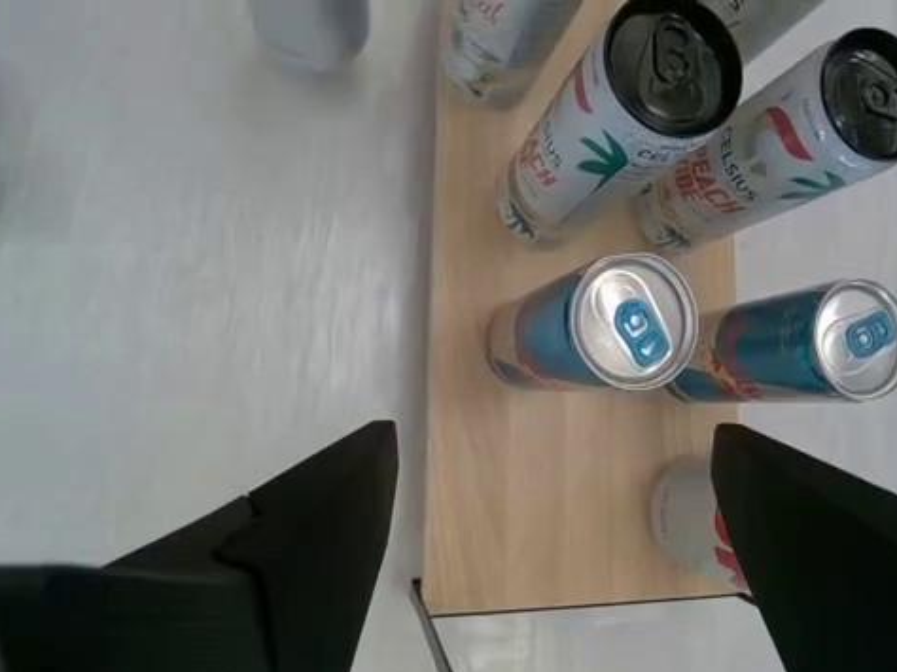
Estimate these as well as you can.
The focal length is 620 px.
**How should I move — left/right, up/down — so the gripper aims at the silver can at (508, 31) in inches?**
0.3 in to the left and 3.8 in up.

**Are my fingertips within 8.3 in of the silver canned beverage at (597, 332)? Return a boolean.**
True

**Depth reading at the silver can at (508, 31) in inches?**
Somewhere near 12.3 in.

